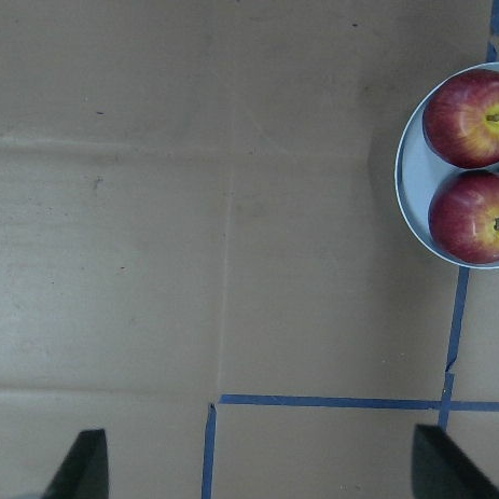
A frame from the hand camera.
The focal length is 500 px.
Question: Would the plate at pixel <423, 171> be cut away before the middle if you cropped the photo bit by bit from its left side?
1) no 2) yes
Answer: 1

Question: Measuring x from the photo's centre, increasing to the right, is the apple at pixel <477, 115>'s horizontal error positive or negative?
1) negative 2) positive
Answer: 2

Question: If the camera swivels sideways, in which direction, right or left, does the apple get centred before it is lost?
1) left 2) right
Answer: 2

